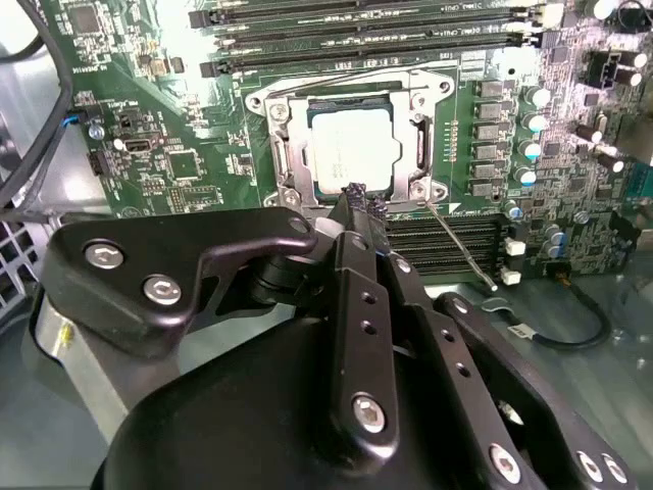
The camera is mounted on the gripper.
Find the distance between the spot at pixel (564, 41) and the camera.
18.5 cm
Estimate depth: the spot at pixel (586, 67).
19.1 cm
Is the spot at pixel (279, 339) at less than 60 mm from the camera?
No
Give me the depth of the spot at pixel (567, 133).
20.6 cm
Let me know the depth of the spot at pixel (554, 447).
8.1 cm
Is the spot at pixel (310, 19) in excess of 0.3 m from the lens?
No
